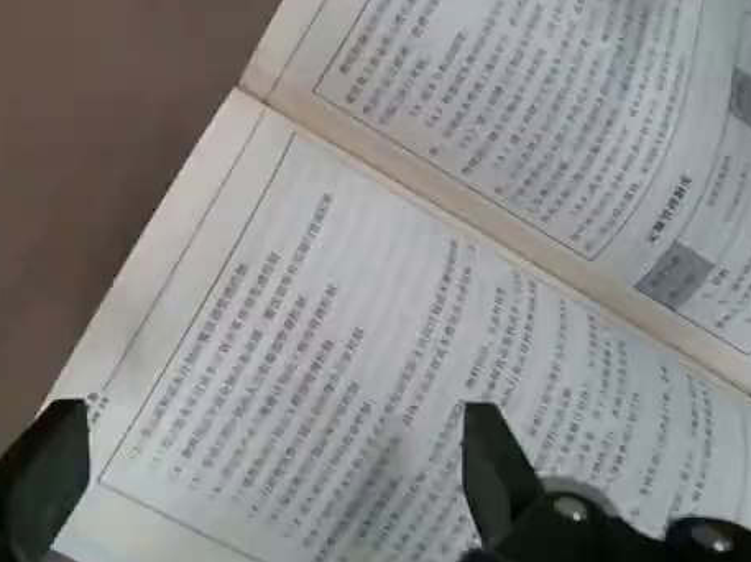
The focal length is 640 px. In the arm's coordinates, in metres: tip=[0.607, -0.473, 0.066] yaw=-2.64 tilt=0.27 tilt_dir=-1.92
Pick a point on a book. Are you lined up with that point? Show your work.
Book: pixel (513, 166)
Going straight down, the gripper lands at: (266, 383)
Gap right in the picture ≈ 0.086 m
Gap up in the picture ≈ 0.066 m
Picture right, in the arm's axes = (cos(yaw), sin(yaw)) = (cos(-2.64), sin(-2.64)) = (-0.877, -0.481)
Picture up, in the arm's axes = (-sin(yaw), cos(yaw)) = (0.481, -0.877)
Move = gap right × picture right + gap up × picture up = 0.086 × (-0.877, -0.481) + 0.066 × (0.481, -0.877) = (-0.044, -0.099) m
New position = tip + move = (0.607, -0.473) + (-0.044, -0.099) = (0.563, -0.572) m
Length of the move = √((-0.044)² + (-0.099)²) = 0.108 m
Lined up (within 0.02 m)? 0.108 ≥ 0.02, so no
